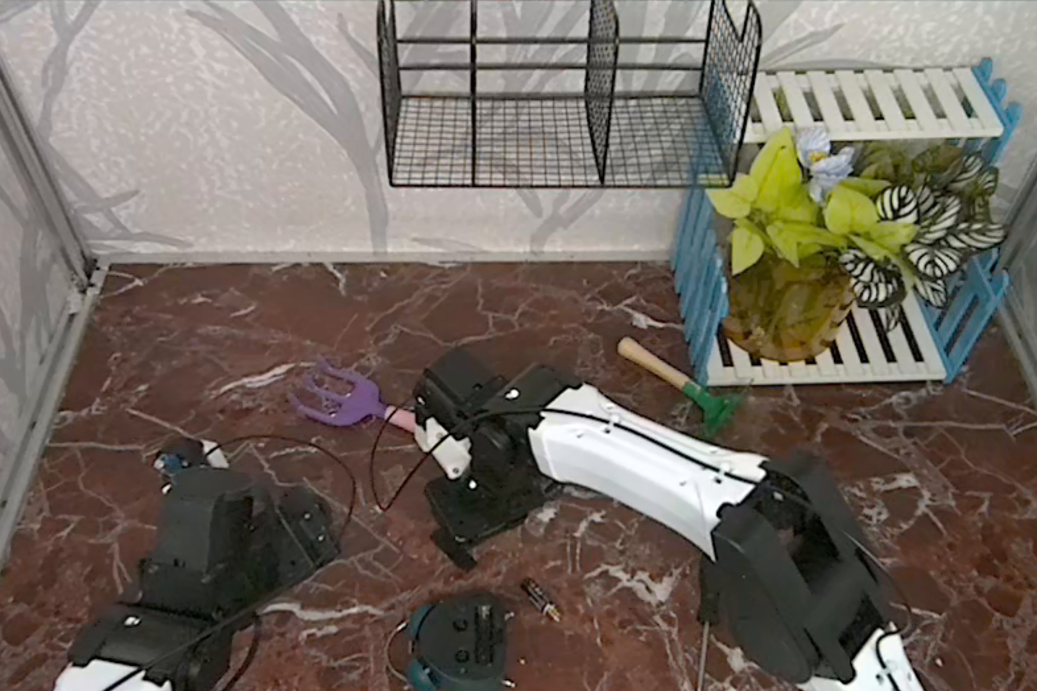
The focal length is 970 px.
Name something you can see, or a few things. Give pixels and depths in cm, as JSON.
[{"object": "green wooden mini rake", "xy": [714, 409], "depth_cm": 108.8}]
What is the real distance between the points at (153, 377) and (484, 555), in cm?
44.6
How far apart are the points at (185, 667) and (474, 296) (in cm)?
67.9
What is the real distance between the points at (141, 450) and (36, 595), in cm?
17.9
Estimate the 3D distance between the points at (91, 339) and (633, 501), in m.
0.76
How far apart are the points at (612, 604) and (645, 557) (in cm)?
6.3
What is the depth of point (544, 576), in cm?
95.9
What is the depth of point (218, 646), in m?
0.62
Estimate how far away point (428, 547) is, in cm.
97.9
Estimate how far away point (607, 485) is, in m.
0.69
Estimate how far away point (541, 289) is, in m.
1.21
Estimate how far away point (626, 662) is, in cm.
90.4
